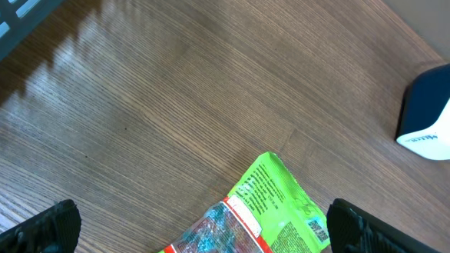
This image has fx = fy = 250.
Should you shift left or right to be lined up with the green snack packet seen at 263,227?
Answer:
Right
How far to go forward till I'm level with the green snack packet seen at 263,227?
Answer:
11 cm
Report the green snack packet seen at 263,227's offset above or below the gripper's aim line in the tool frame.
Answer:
Down: 14 cm
